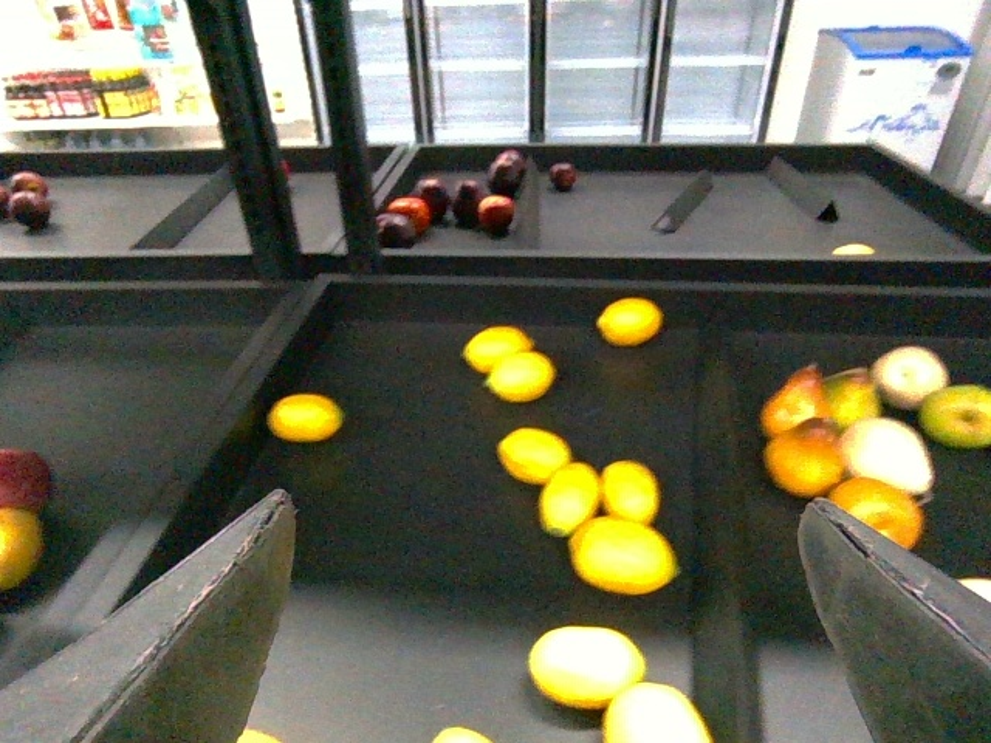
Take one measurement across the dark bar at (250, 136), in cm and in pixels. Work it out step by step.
Actual size ≈ 7.0 cm
Edges: (225, 143), (275, 131)
Apparent size = √((275 − 225)² + (143 − 131)²) = 51 px
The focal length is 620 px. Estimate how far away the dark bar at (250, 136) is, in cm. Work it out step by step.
Distance = focal length × actual size / apparent size = 620 × 7.0 / 51 = 85.1 cm
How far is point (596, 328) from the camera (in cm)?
96.4
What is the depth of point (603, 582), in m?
0.554
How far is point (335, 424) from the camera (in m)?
0.756
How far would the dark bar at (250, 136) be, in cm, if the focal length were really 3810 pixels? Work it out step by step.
Distance = focal length × actual size / apparent size = 3810 × 7.0 / 51 = 522.9 cm
